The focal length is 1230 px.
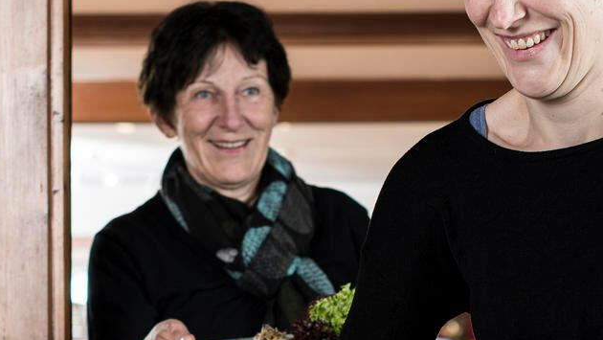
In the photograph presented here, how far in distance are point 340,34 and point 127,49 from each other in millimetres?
953

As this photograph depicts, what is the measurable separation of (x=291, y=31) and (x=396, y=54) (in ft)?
2.28

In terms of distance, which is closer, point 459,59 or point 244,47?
point 244,47

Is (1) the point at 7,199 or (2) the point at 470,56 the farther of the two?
(2) the point at 470,56

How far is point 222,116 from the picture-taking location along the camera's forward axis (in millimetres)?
2267

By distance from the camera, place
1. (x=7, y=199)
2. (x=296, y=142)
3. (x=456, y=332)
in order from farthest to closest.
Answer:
(x=296, y=142)
(x=456, y=332)
(x=7, y=199)

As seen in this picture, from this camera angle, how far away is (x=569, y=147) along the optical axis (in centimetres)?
112

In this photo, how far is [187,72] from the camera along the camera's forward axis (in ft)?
7.50

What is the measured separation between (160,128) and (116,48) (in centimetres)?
316

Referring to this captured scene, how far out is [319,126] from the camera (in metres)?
6.59

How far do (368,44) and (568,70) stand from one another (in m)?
4.30

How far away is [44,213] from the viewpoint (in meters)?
2.01

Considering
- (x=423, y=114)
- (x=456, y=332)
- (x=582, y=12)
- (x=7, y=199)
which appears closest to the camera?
(x=582, y=12)

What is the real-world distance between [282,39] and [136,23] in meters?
0.62

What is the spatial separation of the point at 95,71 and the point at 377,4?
1.53m

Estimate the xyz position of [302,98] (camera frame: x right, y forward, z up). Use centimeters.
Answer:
(1, 632, 37)

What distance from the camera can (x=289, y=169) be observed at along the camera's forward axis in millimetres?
2296

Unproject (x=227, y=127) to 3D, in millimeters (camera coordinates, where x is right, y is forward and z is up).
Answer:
(-135, 2264, 77)

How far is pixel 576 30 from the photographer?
1086 mm

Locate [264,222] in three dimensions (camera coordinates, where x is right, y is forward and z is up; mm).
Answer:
(-66, 2206, -94)

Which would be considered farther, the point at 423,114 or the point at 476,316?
the point at 423,114

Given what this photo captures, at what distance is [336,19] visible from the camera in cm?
523

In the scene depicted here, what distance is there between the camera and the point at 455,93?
6154mm
